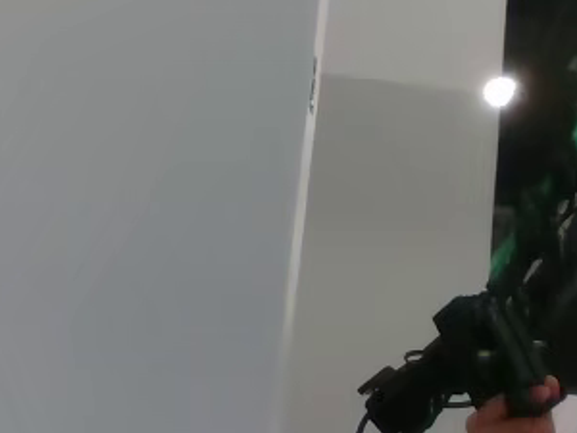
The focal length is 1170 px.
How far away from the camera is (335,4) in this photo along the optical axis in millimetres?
2146

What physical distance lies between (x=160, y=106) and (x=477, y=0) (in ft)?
4.44

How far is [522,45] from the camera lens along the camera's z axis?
476.3 cm

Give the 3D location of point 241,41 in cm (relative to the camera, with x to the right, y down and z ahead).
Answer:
(-3.7, -13.9, 94.3)

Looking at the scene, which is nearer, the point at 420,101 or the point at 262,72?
the point at 262,72

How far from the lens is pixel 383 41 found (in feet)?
6.95

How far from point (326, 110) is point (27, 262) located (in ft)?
4.06

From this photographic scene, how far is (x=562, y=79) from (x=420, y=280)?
3.18 m

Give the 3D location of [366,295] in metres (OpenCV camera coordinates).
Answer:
(0.128, 0.130, 1.921)

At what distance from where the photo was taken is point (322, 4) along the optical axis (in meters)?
0.96

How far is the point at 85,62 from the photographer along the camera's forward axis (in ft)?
3.05

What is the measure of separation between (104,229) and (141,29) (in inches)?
6.72

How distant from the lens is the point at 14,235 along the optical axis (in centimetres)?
87.7

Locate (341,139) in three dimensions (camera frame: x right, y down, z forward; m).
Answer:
(0.091, -0.133, 2.036)

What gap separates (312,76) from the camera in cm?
93.4

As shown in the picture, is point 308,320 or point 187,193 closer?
point 187,193

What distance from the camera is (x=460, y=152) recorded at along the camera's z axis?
2035 mm

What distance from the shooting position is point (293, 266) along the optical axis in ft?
2.89

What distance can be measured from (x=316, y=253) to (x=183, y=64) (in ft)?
3.41

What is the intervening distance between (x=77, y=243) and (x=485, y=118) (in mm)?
1302
